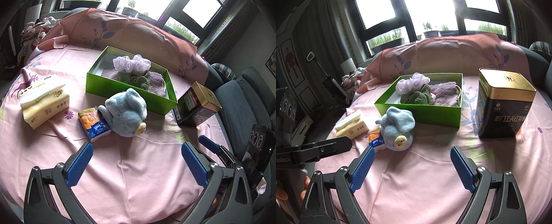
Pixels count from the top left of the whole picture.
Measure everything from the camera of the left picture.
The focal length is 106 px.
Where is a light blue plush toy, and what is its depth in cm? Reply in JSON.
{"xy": [126, 113], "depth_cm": 21.1}
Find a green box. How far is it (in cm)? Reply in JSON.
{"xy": [115, 85], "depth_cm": 25.8}
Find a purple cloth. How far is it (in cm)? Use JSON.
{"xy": [157, 83], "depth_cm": 38.6}
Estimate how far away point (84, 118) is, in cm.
20.8
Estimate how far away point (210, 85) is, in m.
0.78
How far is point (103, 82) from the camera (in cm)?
24.9
